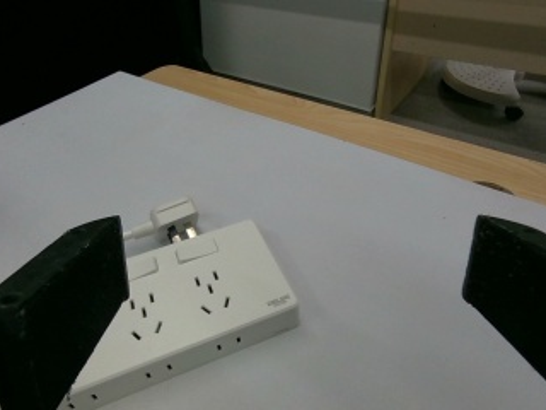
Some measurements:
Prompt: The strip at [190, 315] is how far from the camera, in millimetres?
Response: Depth: 227 millimetres.

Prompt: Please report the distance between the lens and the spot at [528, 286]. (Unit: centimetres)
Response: That's 8 centimetres.

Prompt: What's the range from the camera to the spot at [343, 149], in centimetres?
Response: 39 centimetres from the camera.

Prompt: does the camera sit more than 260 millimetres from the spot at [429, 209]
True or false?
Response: True

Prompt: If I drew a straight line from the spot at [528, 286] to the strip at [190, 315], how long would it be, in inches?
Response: Close to 7 inches.

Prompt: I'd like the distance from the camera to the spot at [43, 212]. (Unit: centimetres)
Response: 34 centimetres or so.

